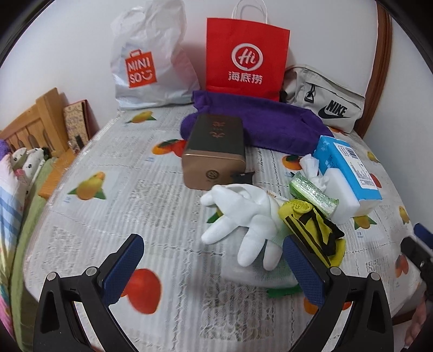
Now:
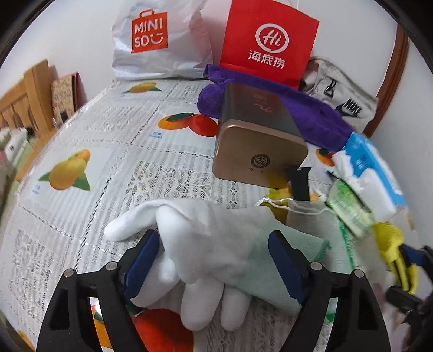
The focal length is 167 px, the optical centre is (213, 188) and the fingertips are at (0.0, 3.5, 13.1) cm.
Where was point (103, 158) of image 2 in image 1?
[114, 178]
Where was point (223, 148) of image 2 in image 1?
[186, 169]
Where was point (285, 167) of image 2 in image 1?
[233, 175]
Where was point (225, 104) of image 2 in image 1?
[190, 134]
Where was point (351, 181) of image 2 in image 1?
[314, 181]
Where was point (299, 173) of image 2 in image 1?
[243, 178]
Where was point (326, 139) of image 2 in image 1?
[294, 146]
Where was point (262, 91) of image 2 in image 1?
[225, 117]
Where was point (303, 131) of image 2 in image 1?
[269, 142]
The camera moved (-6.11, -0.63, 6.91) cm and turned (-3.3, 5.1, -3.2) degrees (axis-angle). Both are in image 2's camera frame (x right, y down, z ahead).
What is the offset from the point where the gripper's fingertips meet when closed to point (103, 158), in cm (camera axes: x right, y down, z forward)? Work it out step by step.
Match in image 1: (114, 178)
Lens distortion: too large to triangulate
Depth ~ 15.5 cm
Right of the camera ~ -12.4 cm
Down from the camera ~ -3.3 cm
Offset = (right, down, depth) - fingertips = (-12.4, -3.3, 15.5) - (0.0, 3.5, 13.1) = (-12.4, -6.8, 2.4) cm
Would the fingertips close on that exact spot? no
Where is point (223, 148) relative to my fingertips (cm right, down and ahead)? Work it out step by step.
Match in image 1: (186, 169)
Lens distortion: small
With the camera's turn undone = (186, 169) rotated by (3.3, -5.1, 3.2) degrees = (172, 157)
Disparity in x = 172 - 223 = -51 px
Pixels from centre = 172 - 213 = -41 px
Depth = (focal length * move right - pixels from centre * move ahead) / disparity = (167 * (-6.11) - (-41) * 6.91) / (-51) = (-1020.37 - (-283.31)) / (-51) = -737.06 / (-51) = 14.5 cm
Right of the camera = (x - centre x) * depth / focal length = (223 - 213) * 14.5 / 167 = 0.9 cm
Down from the camera = (y - centre y) * depth / focal length = (148 - 188) * 14.5 / 167 = -3.5 cm
Offset = (right, down, depth) - fingertips = (0.9, -3.5, 14.5) - (0.0, 3.5, 13.1) = (0.9, -7.0, 1.4) cm
Would the fingertips close on that exact spot? no
